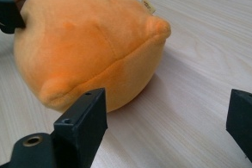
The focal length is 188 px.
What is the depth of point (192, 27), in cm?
25.4
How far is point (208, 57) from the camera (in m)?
0.213
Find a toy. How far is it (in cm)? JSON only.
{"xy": [86, 47], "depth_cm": 13.0}
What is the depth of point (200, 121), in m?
0.168
